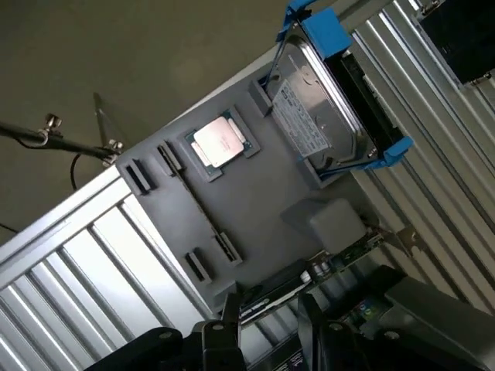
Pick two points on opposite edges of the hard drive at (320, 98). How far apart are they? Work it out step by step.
Physical size ≈ 9.8 cm
Edges: (284, 40), (361, 164)
Size in the image = √((361 - 284)² + (164 - 40)²) = 146 px
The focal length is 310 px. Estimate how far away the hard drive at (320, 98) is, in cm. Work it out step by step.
Depth = focal length × physical size / size in the image = 310 × 9.8 / 146 = 20.8 cm
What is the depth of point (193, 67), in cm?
117.4
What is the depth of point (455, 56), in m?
0.32
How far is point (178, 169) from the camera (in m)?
0.30
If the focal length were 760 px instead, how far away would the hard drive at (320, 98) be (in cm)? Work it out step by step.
Depth = focal length × physical size / size in the image = 760 × 9.8 / 146 = 51.0 cm
